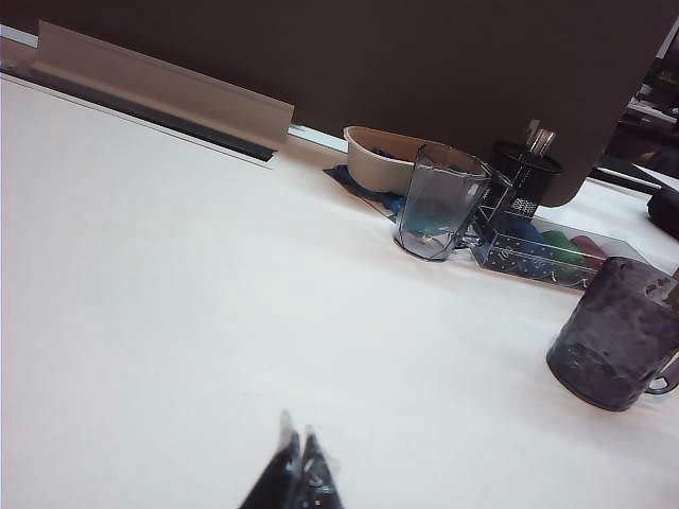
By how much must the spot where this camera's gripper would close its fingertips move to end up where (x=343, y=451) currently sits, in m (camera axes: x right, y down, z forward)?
(0.008, 0.076, 0.181)

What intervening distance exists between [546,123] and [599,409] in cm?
41.1

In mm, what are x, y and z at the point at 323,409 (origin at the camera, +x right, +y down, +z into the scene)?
(-14, 97, 297)

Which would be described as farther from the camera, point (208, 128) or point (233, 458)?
point (208, 128)

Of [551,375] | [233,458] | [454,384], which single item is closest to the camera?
[233,458]

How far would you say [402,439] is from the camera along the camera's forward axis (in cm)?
29.5

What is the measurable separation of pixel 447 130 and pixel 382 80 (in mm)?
114

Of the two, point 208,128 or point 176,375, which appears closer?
point 176,375

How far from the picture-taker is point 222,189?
509 millimetres

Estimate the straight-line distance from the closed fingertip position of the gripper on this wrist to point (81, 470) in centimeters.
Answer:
18.5

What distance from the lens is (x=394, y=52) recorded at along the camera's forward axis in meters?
0.638

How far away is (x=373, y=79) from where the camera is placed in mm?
658

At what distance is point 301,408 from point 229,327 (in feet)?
0.265

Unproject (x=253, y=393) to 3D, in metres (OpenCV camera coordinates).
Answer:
(-0.056, 0.085, 0.292)

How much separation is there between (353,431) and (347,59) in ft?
1.693

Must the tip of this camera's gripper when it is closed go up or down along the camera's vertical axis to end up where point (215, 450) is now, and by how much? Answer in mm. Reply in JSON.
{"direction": "down", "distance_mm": 66}

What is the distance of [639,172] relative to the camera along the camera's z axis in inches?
47.25

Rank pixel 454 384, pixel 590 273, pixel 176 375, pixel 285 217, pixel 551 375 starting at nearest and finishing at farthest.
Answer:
pixel 176 375
pixel 454 384
pixel 551 375
pixel 285 217
pixel 590 273

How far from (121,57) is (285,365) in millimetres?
548

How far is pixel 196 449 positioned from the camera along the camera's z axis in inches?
9.92

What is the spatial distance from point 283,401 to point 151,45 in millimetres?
596

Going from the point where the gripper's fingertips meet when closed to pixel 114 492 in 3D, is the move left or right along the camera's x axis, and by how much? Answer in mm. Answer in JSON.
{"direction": "left", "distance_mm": 97}

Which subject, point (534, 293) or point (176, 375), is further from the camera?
point (534, 293)

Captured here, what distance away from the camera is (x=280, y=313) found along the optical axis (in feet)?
1.193

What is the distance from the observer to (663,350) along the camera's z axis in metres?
0.349

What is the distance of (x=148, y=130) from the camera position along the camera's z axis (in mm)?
583

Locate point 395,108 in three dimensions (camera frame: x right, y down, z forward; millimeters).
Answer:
(69, -201, 672)
